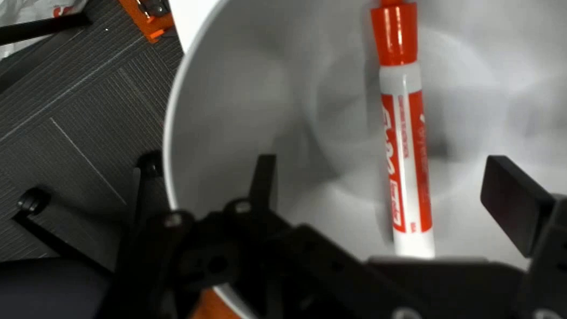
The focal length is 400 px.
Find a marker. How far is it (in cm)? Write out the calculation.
Position in the image: (404, 135)
Endpoints: (384, 126), (424, 123)
Apparent span = √((424 - 384)² + (126 - 123)²) = 40 px
True span ≈ 1.7 cm
Distance from the camera = focal length · true span / apparent span = 400 · 1.7 / 40 = 17.0 cm
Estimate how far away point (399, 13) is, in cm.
14.6
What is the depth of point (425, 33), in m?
0.173
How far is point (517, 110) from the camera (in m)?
0.182
